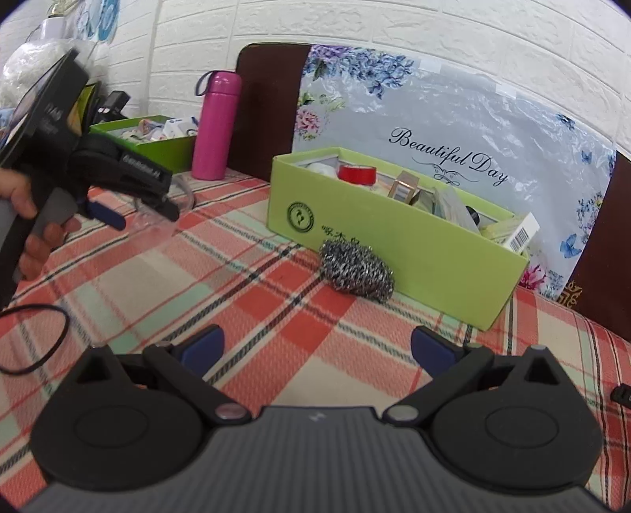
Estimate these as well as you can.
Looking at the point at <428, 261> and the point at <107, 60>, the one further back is the point at <107, 60>.
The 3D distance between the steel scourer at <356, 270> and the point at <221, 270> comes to 12.9 cm.
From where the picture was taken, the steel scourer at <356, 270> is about 25.7 cm away.
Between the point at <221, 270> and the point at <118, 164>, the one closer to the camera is the point at <118, 164>.
